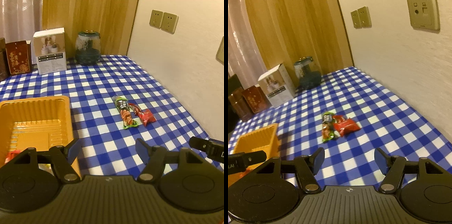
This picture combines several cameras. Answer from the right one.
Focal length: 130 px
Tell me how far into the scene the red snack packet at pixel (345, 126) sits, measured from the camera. about 35 cm
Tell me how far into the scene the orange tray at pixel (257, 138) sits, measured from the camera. about 41 cm
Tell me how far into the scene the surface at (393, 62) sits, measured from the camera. about 38 cm
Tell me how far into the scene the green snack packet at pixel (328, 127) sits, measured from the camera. about 37 cm
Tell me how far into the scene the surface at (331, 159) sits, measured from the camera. about 31 cm
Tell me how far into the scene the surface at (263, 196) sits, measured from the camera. about 4 cm
